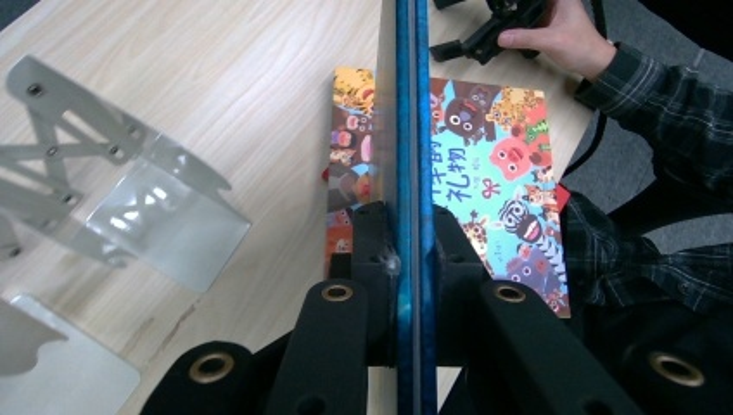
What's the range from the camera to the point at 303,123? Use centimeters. 42.6 centimeters, roughly.
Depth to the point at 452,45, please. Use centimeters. 44.3 centimeters, roughly.
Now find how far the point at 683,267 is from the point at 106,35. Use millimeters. They're about 701 millimeters apart.
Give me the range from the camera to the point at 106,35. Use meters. It's roughly 0.411 meters from the lens.
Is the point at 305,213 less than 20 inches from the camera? Yes
